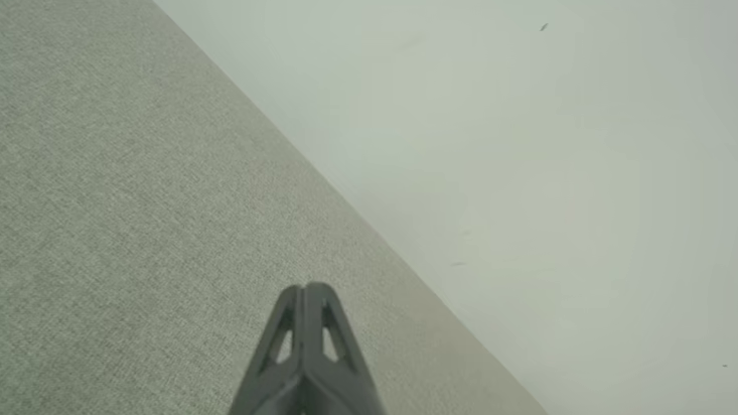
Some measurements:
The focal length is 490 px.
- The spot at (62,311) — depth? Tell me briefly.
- The range from the camera to the spot at (62,311) is 16.9 centimeters.
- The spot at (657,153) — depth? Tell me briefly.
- The range from the camera to the spot at (657,153) is 65.3 centimeters.
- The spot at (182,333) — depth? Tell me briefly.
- The range from the camera to the spot at (182,333) is 20.6 centimeters.
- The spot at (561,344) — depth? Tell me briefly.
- The range from the camera to the spot at (561,344) is 75.7 centimeters.
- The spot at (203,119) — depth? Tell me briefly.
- The range from the camera to the spot at (203,119) is 35.9 centimeters.
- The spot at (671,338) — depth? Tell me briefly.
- The range from the camera to the spot at (671,338) is 75.1 centimeters.
